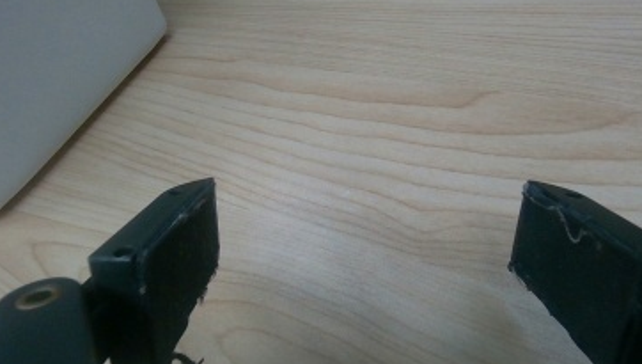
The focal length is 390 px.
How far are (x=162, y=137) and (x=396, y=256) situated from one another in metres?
0.13

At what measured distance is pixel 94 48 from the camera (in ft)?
0.65

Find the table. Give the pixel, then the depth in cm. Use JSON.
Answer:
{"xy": [414, 105], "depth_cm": 16.7}

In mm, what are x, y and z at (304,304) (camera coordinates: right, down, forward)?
(-5, 39, 122)

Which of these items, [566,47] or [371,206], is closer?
[371,206]

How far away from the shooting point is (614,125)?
0.463 ft

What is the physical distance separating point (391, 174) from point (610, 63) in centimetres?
10.8

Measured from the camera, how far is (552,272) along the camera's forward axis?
3.21 inches

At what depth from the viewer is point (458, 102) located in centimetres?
16.3

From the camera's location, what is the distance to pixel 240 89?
198 millimetres

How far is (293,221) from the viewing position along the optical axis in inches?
5.59

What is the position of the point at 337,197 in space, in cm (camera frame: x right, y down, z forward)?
(0.6, 0.6, 14.4)

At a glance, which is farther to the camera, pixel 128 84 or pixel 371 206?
pixel 128 84

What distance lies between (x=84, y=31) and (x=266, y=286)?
0.16 m

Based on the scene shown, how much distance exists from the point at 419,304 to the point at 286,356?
43 millimetres

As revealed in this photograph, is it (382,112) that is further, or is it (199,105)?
(199,105)

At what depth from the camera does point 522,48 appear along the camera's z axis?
0.18 metres

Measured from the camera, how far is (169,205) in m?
0.08
